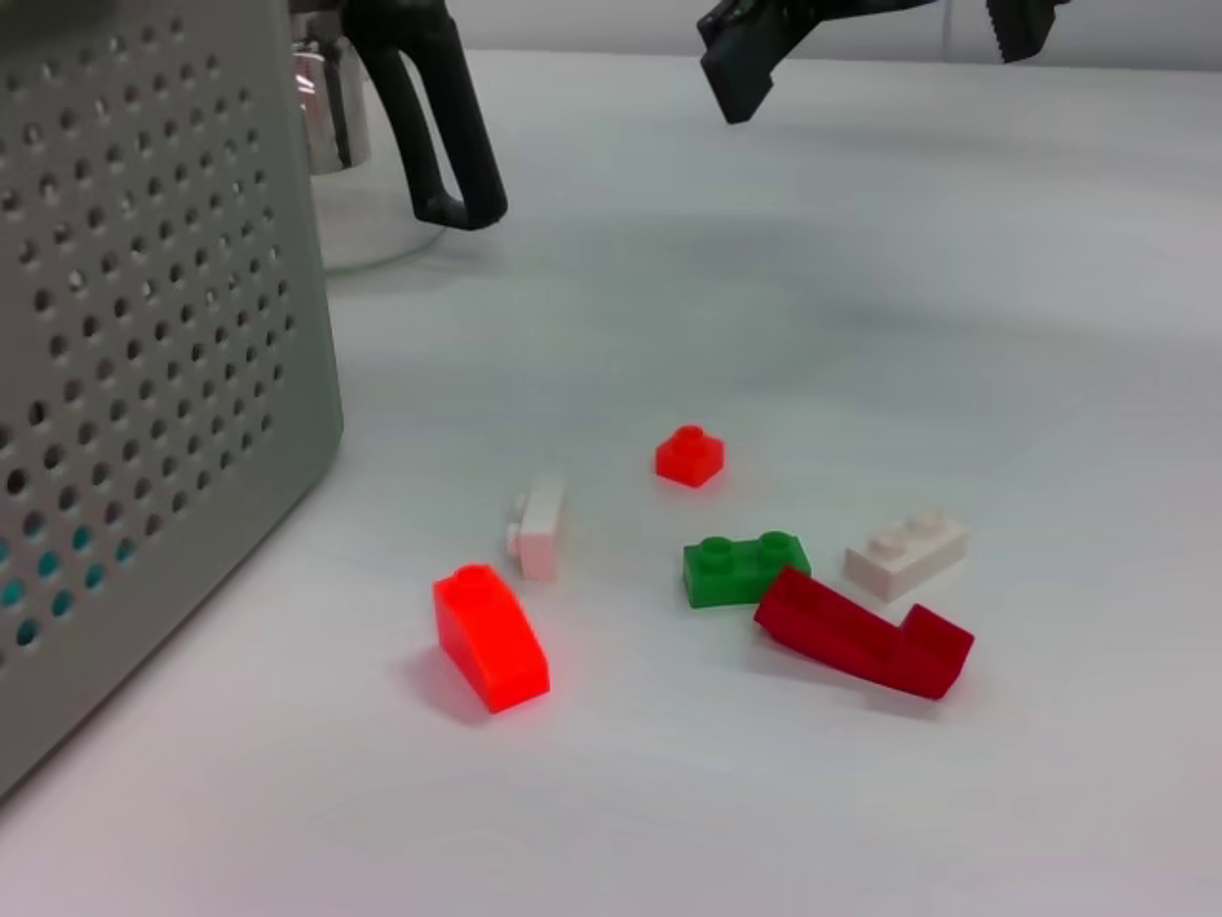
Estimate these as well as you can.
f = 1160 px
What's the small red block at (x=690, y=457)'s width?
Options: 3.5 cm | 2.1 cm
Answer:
2.1 cm
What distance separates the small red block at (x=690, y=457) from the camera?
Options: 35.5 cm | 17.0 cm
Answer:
35.5 cm
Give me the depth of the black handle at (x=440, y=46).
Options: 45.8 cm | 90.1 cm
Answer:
45.8 cm
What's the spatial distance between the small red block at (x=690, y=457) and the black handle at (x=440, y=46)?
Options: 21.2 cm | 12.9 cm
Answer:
21.2 cm
